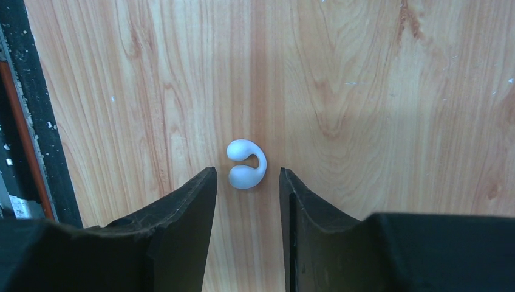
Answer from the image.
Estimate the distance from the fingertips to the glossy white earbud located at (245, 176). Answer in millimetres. 4 millimetres
